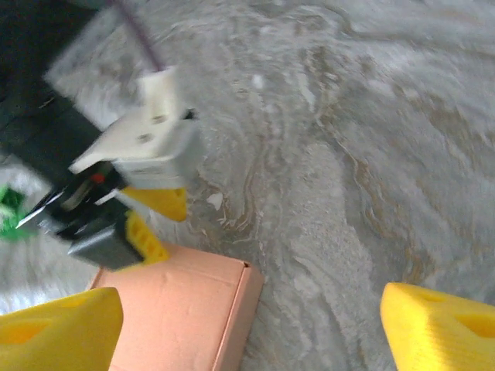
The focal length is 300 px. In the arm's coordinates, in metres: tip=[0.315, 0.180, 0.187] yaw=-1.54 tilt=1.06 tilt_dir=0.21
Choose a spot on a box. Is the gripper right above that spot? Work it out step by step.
Box: pixel (186, 310)
Where the gripper would land: (322, 349)
Error right in the picture ~ -0.096 m
Error up in the picture ~ 0.028 m
Picture right, in the arm's axes = (cos(yaw), sin(yaw)) = (cos(-1.54), sin(-1.54)) = (0.031, -1.000)
Picture up, in the arm's axes = (-sin(yaw), cos(yaw)) = (1.000, 0.031)
Move = error right * picture right + error up * picture up = -0.096 * (0.031, -1.000) + 0.028 * (1.000, 0.031) = (0.025, 0.097) m
Goal = tip + move = (0.315, 0.180) + (0.025, 0.097) = (0.340, 0.277) m
Length of the move = sqrt(0.025**2 + 0.097**2) = 0.100 m
Lined up (within 0.02 m)? 0.100 >= 0.02, so no
